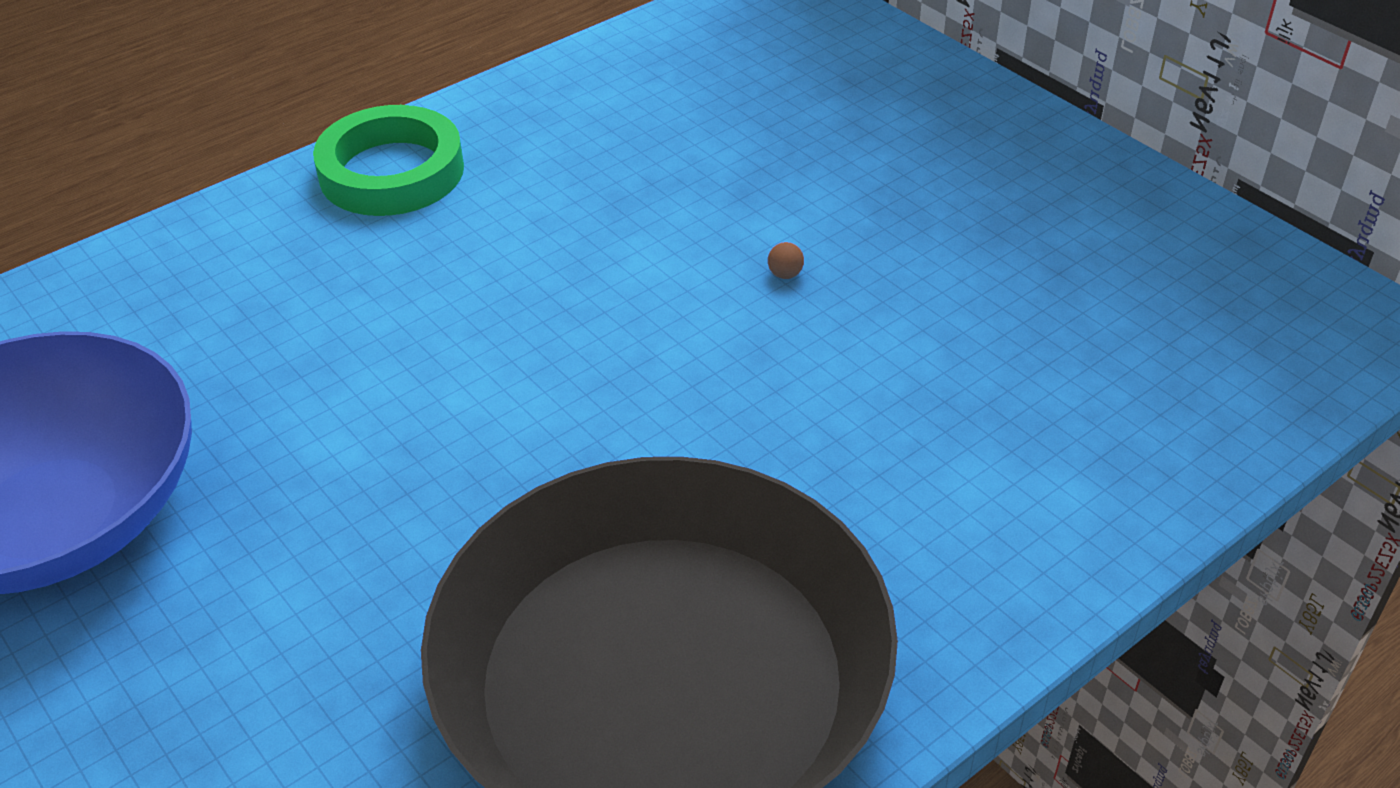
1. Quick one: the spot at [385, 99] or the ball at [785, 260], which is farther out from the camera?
the spot at [385, 99]
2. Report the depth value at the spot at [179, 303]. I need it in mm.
1006 millimeters
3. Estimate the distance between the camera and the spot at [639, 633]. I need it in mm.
797 millimeters
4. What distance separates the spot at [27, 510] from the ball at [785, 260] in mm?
496 millimeters
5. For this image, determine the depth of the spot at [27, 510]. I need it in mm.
868 millimeters
